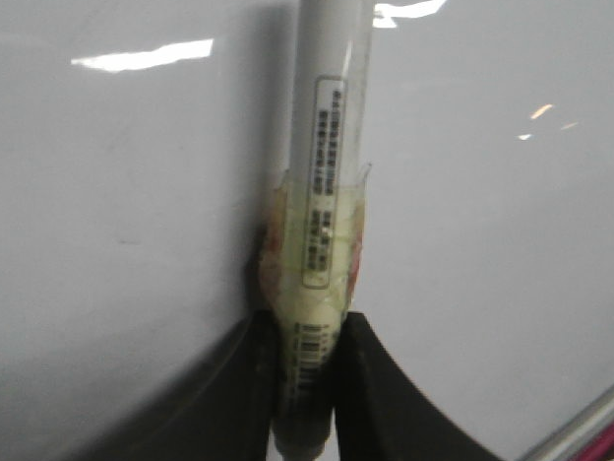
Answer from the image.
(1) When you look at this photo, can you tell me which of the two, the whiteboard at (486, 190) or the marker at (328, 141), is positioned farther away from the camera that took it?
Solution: Probably the whiteboard.
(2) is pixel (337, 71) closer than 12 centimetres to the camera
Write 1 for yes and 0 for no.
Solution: 1
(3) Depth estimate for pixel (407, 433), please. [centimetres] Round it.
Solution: 7 centimetres or so.
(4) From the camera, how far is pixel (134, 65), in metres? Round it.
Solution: Maybe 0.09 metres.
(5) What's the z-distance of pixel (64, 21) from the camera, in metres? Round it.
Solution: Approximately 0.08 metres.
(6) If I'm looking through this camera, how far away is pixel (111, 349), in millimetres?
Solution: I'd say 102 millimetres.
